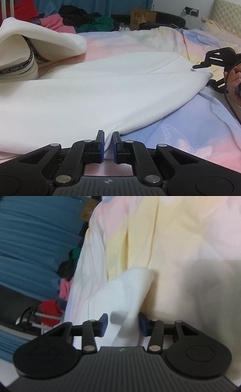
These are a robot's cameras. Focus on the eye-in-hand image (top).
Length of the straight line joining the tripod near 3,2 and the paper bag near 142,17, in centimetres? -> 142 centimetres
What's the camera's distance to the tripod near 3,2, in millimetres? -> 645 millimetres
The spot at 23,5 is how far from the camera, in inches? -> 34 inches
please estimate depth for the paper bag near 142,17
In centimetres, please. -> 156 centimetres
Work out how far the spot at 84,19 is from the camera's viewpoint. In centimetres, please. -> 122 centimetres
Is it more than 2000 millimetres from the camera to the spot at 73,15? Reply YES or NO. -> NO
